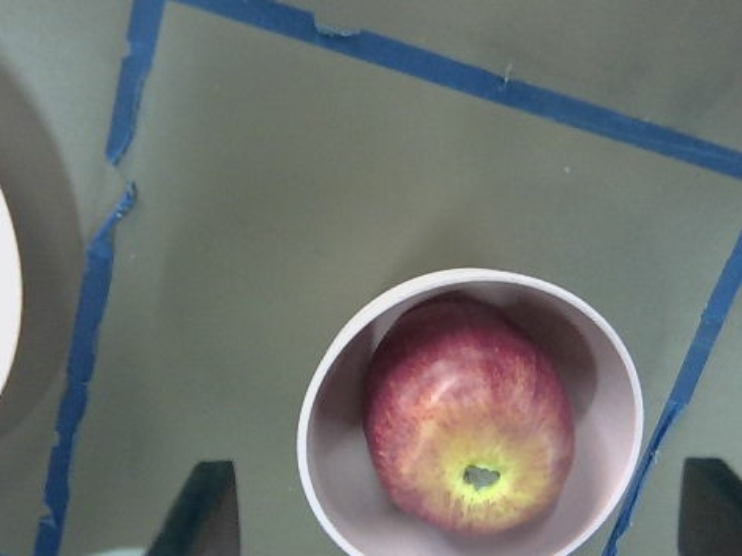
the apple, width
68 mm
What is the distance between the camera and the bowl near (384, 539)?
270 mm
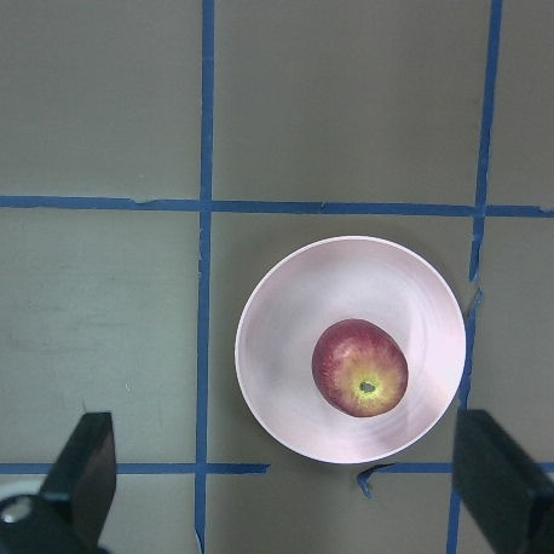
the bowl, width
196 mm
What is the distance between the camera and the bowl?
487 mm
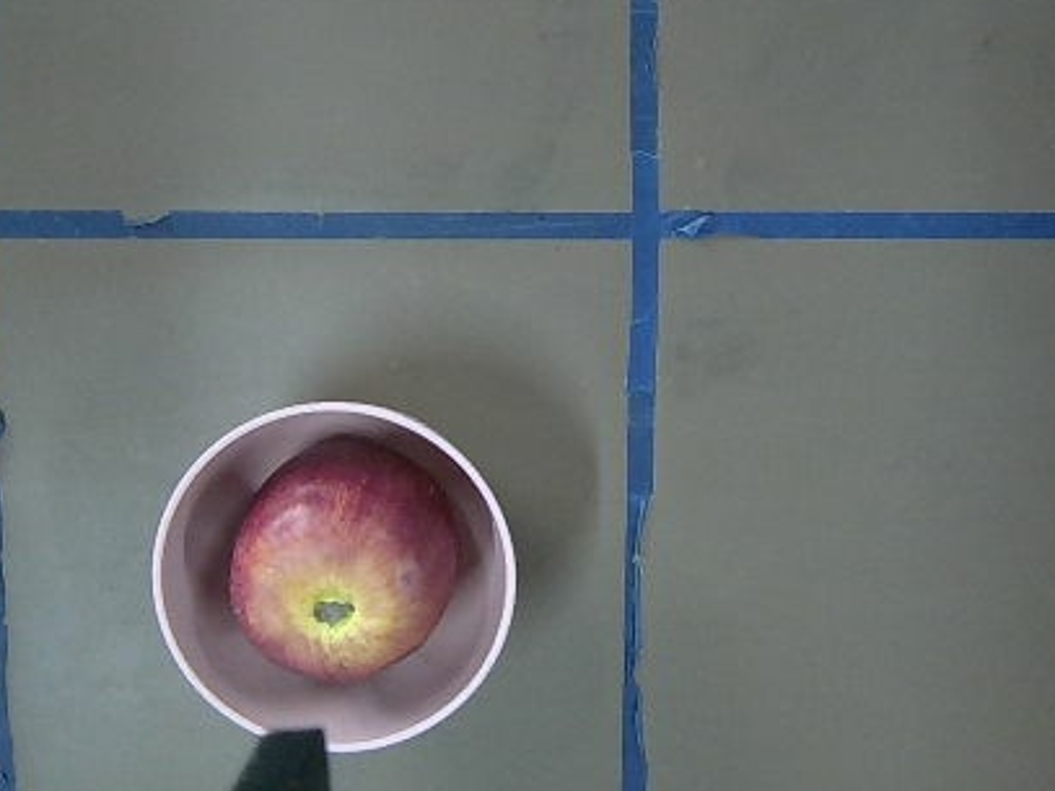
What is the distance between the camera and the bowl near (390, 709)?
420 mm
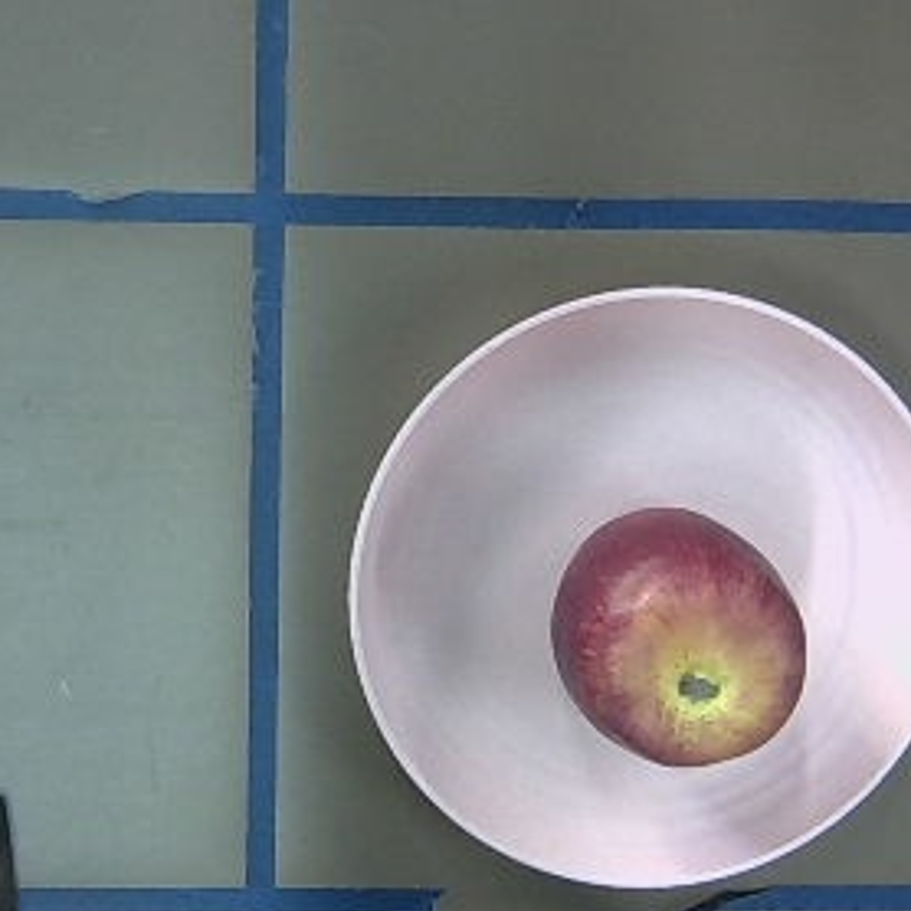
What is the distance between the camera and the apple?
439 mm
